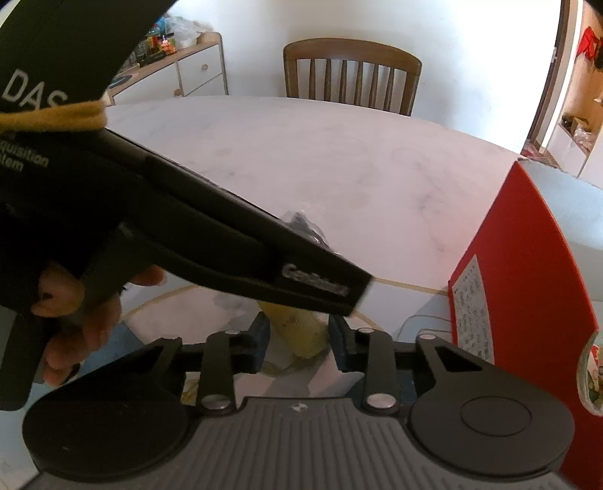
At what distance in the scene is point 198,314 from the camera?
0.176m

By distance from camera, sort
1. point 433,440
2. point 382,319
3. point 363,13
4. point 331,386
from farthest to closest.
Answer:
point 363,13 > point 382,319 > point 331,386 > point 433,440

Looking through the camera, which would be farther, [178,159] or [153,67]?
[153,67]

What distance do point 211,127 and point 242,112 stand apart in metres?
0.057

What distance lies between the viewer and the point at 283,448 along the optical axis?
1.67 inches

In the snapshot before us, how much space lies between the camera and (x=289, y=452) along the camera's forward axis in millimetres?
42

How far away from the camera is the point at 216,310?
0.584 ft

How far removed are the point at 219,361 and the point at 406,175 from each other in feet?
0.852

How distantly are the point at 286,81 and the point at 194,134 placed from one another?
0.670 meters

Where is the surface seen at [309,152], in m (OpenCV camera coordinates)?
(0.011, -0.108, 0.294)

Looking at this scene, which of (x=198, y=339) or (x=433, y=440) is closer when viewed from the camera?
(x=433, y=440)

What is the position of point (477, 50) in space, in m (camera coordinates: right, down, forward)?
(0.631, -0.709, 0.652)

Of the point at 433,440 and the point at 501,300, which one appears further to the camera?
the point at 501,300

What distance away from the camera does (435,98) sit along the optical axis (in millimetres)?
864

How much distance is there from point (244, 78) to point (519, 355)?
4.005ft

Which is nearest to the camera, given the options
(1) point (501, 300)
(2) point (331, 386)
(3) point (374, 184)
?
(1) point (501, 300)

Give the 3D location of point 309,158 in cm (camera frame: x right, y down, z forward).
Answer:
(1.1, -9.8, 28.6)

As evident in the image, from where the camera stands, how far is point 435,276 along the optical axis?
0.626 ft

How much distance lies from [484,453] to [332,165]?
0.900 feet

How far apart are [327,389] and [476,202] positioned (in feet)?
0.755

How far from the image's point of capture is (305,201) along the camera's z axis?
0.797 feet

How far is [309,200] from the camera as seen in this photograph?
9.57 inches

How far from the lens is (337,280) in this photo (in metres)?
0.087
